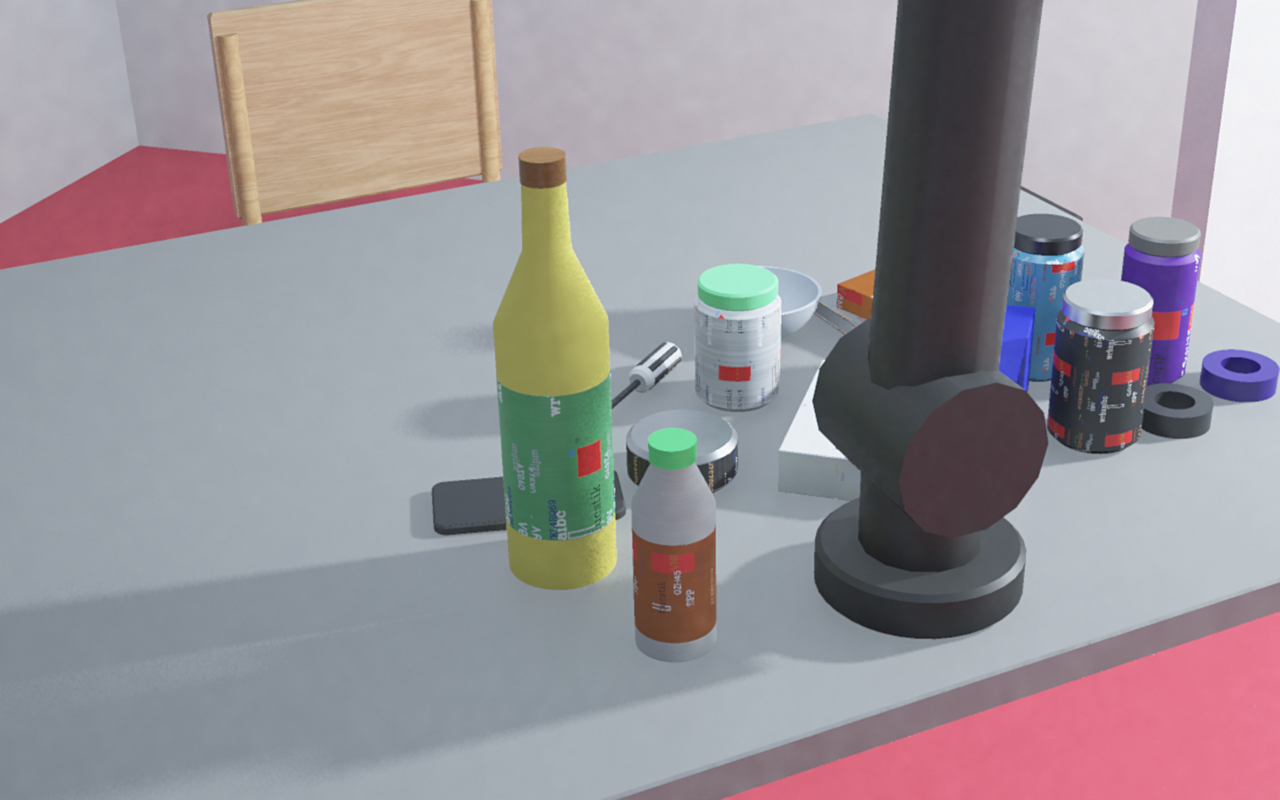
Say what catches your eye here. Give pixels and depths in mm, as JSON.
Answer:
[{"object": "jar", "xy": [1170, 284], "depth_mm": 1403}]

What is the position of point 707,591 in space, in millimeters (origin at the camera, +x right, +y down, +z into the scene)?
(43, 122, 1110)

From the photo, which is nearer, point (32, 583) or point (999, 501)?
point (999, 501)

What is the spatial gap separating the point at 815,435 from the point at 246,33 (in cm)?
145.2

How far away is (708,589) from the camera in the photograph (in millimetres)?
1111

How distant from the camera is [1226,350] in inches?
57.71

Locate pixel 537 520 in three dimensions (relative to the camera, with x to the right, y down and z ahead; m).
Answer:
(-0.069, 0.081, 1.179)

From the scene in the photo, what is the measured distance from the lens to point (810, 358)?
1.51 meters

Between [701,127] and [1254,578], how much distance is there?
9.670ft

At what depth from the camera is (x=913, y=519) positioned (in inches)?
43.09

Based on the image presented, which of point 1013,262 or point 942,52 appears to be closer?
point 942,52

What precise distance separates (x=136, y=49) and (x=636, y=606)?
3708 mm

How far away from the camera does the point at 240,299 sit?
165.6 cm

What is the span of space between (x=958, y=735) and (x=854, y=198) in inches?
33.04

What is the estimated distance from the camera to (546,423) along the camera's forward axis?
114.2 centimetres

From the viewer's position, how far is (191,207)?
4.16 metres

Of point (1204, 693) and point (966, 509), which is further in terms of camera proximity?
point (1204, 693)

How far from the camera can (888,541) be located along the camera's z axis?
45.13 inches
